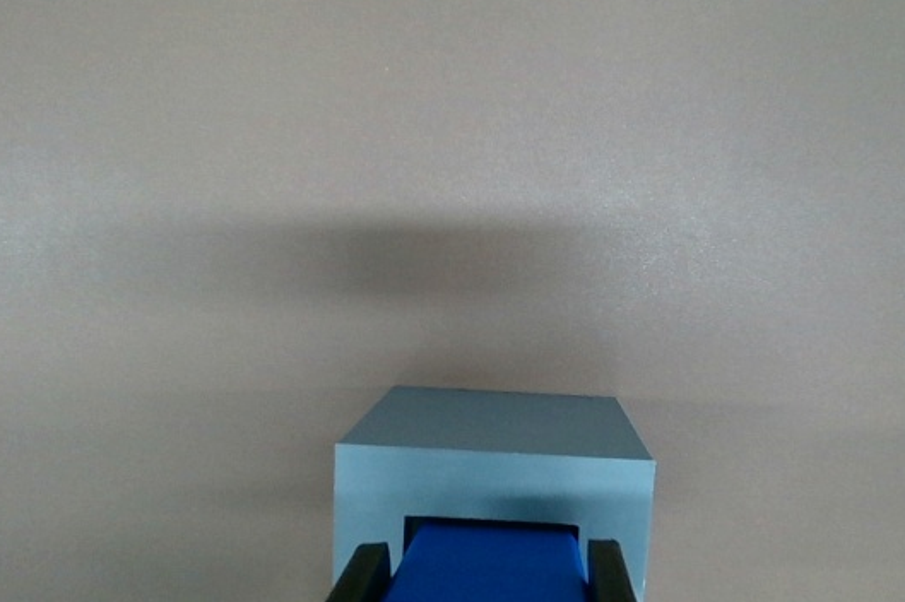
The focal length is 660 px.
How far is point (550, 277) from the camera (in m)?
0.255
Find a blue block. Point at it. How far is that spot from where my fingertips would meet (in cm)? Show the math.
Where the fingertips would meet: pixel (493, 557), depth ≈ 15.5 cm
Blue block: pixel (433, 454), depth ≈ 18.2 cm
Ahead = object depth − fingertip depth = 18.2 − 15.5 = 2.7 cm
Right of the fingertips ≈ -1.8 cm
Down from the fingertips ≈ -1.9 cm
Total distance = √(ahead² + right² + down²) = √(2.7² + (-1.8)² + (-1.9)²) = 3.8 cm
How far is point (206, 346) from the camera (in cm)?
25.6
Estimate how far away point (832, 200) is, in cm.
25.3
